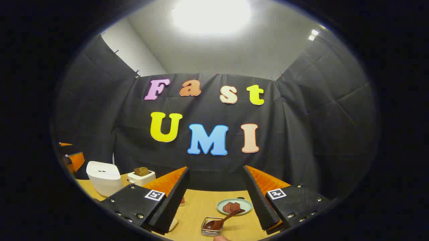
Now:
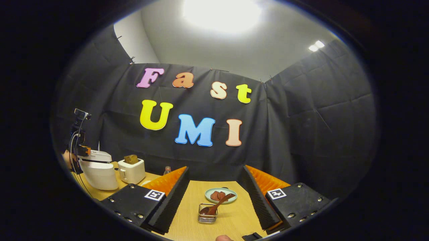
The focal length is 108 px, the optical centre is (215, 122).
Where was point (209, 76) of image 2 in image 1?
[217, 81]
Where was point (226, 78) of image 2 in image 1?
[234, 80]
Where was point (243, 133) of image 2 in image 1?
[260, 138]
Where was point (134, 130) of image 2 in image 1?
[146, 143]
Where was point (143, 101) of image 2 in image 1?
[152, 114]
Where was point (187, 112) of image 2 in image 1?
[198, 121]
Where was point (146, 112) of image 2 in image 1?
[156, 125]
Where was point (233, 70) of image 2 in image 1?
[241, 72]
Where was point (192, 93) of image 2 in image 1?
[201, 100]
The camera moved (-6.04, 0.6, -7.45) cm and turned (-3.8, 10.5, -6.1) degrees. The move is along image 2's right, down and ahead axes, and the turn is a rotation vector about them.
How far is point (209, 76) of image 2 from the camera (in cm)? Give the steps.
Match in image 1: (217, 81)
Lens distortion: too large to triangulate
Depth by eye ~ 116.9 cm
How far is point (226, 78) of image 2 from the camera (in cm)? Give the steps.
Match in image 1: (234, 80)
Lens distortion: too large to triangulate
Depth by eye ~ 121.5 cm
